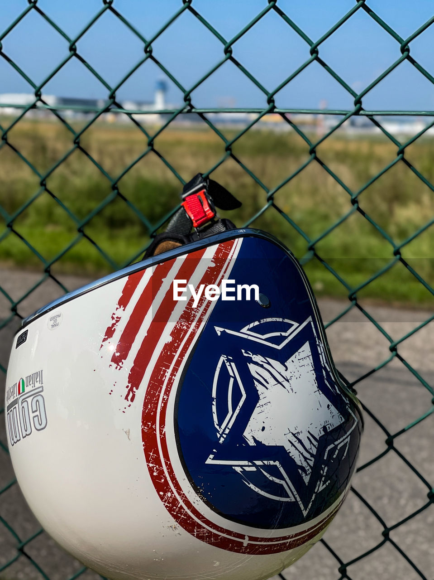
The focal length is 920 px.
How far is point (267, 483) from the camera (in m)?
0.687
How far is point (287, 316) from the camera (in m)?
0.698
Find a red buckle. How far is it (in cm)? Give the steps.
Position in the image: (198, 208)
Opposite edges: (192, 194), (204, 223)
Size in pixels = √((204 - 192)² + (223 - 194)²) = 31 px
Real size ≈ 2.6 cm
Distance from the camera = focal length × real size / size in pixels = 920 × 2.6 / 31 = 77.2 cm
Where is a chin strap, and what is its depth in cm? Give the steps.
Position in the image: (196, 215)
Opposite edges: (144, 257), (225, 188)
Size in pixels = √((225 - 144)² + (257 - 188)²) = 106 px
Real size ≈ 9.0 cm
Distance from the camera = focal length × real size / size in pixels = 920 × 9.0 / 106 = 78.1 cm
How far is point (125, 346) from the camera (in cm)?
67.9
